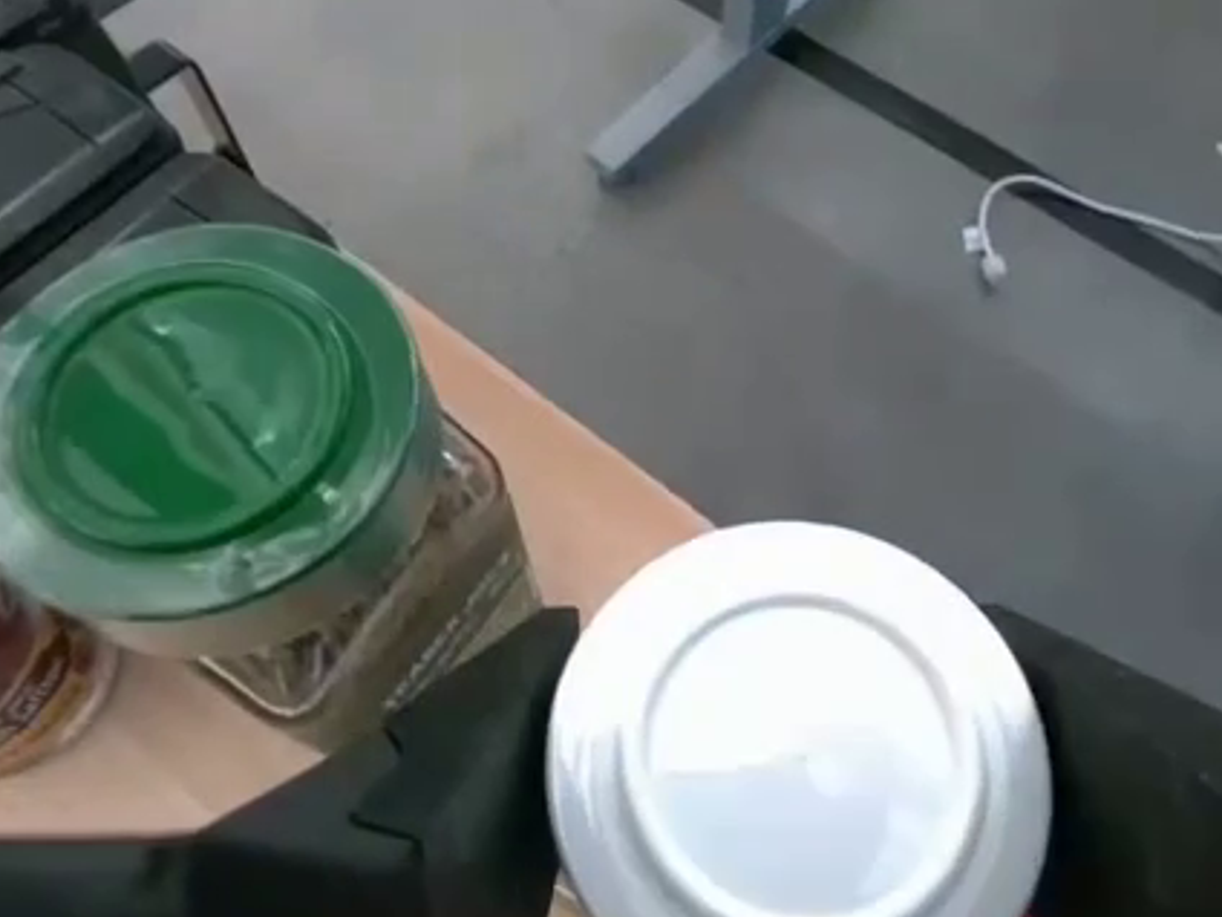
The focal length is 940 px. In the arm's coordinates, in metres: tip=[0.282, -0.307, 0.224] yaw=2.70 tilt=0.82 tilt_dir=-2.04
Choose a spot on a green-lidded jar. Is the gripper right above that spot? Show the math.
Green-lidded jar: pixel (188, 419)
Going straight down, the gripper lands at: (780, 655)
Offset right in the picture: about -0.060 m
Offset up in the picture: about 0.014 m
Picture right, in the arm's axes = (cos(yaw), sin(yaw)) = (cos(2.70), sin(2.70)) = (-0.904, 0.427)
Picture up, in the arm's axes = (-sin(yaw), cos(yaw)) = (-0.427, -0.904)
Move = offset right * picture right + offset up * picture up = -0.060 * (-0.904, 0.427) + 0.014 * (-0.427, -0.904) = (0.048, -0.038) m
Target = tip + move = (0.282, -0.307) + (0.048, -0.038) = (0.330, -0.345) m
Length of the move = sqrt(0.048^2 + (-0.038)^2) = 0.061 m
Lined up (within 0.02 m)? 0.061 >= 0.02, so no
